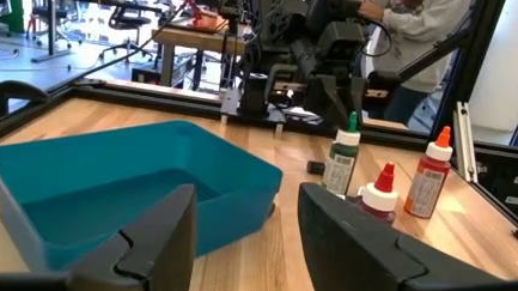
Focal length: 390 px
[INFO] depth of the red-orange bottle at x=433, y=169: 47.5 centimetres
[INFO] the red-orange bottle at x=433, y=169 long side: 11.7 centimetres
